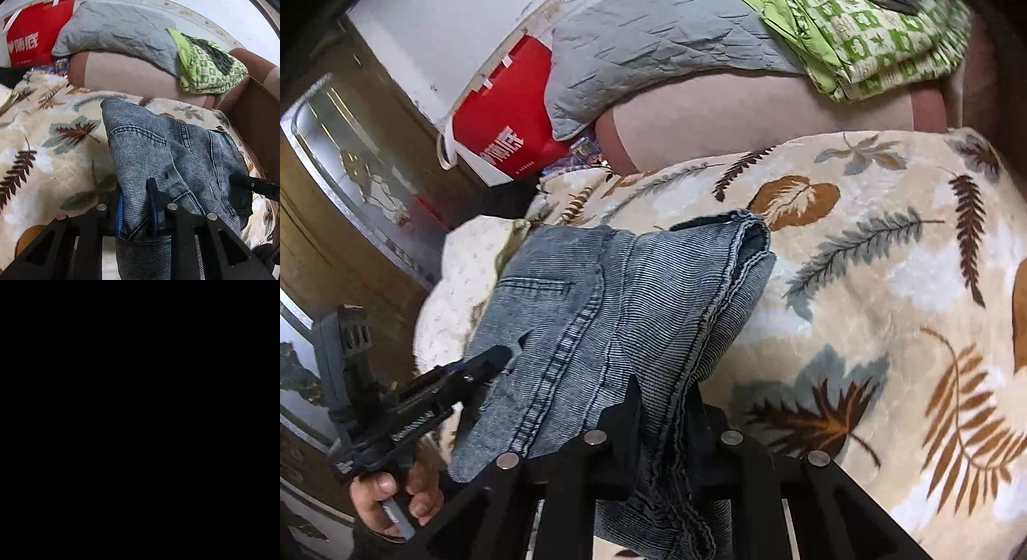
Query: Looking at this photo, what's the depth of the spot at pixel (151, 135), in inches?
Result: 5.9 inches
Query: If I'm looking through this camera, how far away is the spot at pixel (188, 117), in inches?
Result: 20.8 inches
Query: Of the leaf-patterned blanket at (27, 150) and the folded pants at (156, 155), which is a longer way from the camera?
Result: the leaf-patterned blanket
Query: Is the spot at pixel (226, 151) located more distant from the camera compared to the spot at pixel (73, 57)? Reply YES or NO.
Result: NO
Query: camera to the spot at pixel (35, 85) distance pls
I need it in inches.
Result: 15.8 inches
